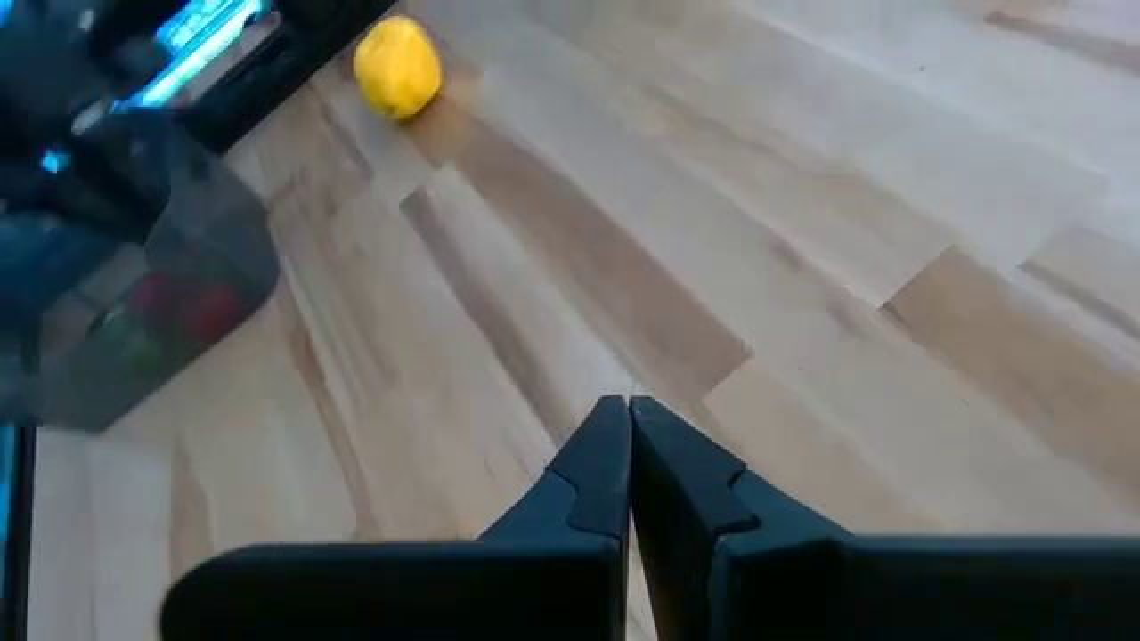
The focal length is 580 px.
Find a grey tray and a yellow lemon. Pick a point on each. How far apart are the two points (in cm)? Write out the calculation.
Grey tray: pixel (152, 321), depth ≈ 34.7 cm
Yellow lemon: pixel (398, 66), depth ≈ 37.1 cm
Difference in the image plane ≈ 21.7 cm
Depth difference = 37.1 − 34.7 = 2.4 cm
Total distance = √(difference in the image plane² + depth difference²) = √(21.7² + 2.4²) = 21.8 cm
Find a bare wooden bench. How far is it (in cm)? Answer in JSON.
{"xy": [749, 232], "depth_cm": 25.7}
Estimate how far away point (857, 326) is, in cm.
22.0
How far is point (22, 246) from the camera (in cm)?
48.1
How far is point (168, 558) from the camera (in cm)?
31.0
